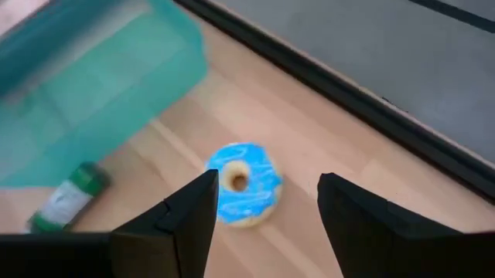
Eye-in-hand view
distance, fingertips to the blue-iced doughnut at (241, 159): 0.138 m.
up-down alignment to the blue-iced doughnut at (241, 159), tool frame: 0.051 m down.
